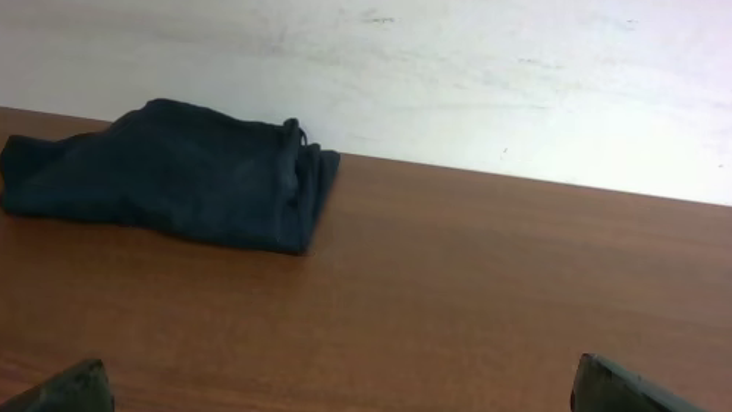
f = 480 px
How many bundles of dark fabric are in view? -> There is one bundle of dark fabric.
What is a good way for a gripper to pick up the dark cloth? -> Pinch a raised fold and lift gently.
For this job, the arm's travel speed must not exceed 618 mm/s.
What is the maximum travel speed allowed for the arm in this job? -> The arm's maximum travel speed is 618 mm/s.
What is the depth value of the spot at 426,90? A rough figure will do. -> approx. 0.59 metres
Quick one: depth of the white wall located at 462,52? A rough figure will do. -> approx. 0.57 metres
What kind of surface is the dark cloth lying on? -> A brown, wood-look surface.
